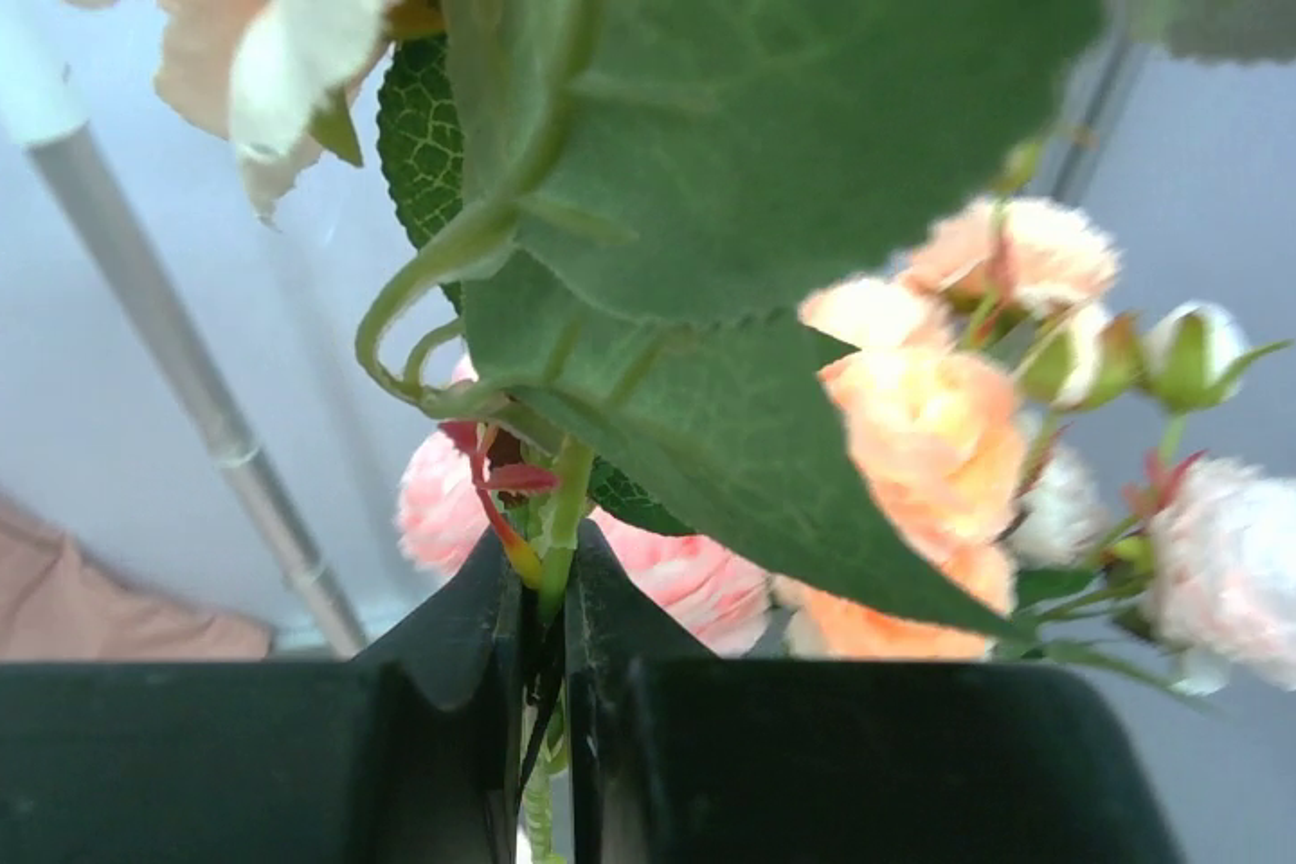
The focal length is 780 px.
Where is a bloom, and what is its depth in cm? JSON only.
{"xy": [1237, 602], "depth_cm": 22.2}
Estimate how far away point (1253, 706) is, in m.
0.37
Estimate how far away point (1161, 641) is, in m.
0.24
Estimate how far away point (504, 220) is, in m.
0.08
